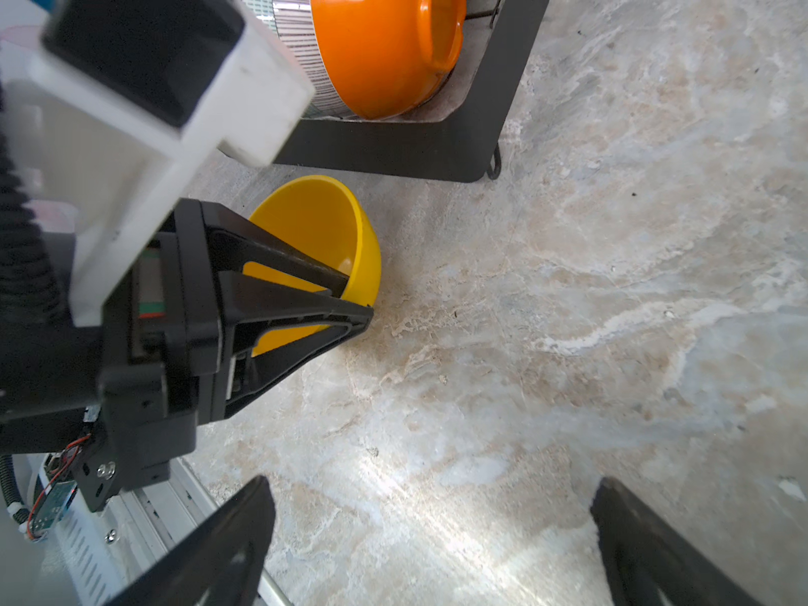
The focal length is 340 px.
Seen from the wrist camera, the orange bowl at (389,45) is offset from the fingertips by 0.03m to the left.
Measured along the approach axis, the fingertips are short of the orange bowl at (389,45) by 0.18m.
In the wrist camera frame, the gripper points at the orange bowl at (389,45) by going up.
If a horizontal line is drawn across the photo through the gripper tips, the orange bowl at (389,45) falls above it.
